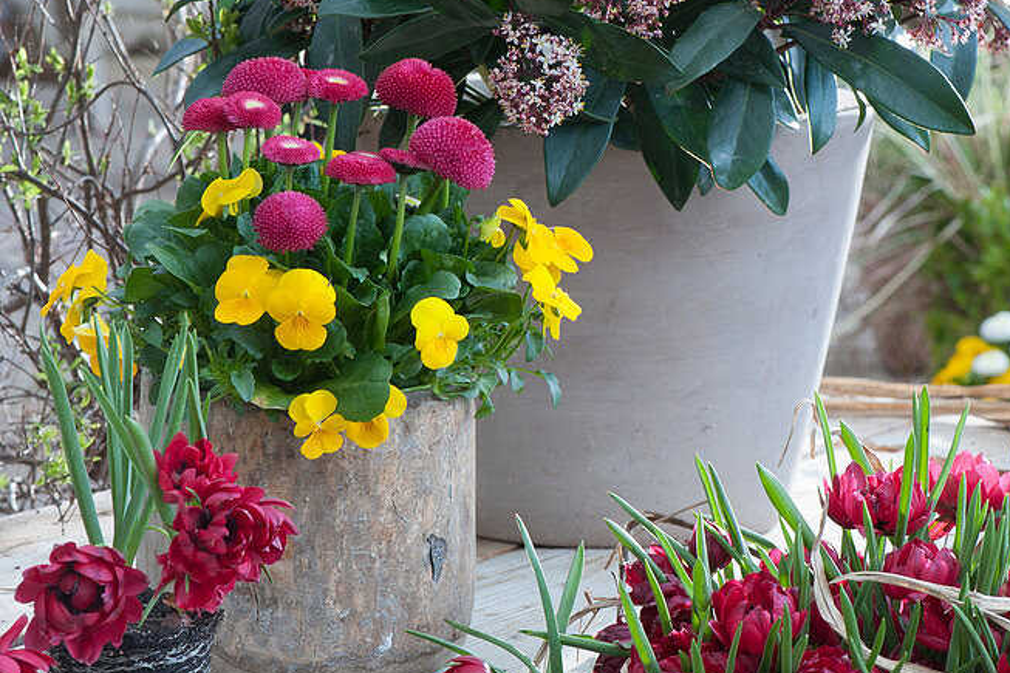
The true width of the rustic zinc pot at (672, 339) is 0.23m.
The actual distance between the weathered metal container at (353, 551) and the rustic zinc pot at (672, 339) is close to 0.27m.
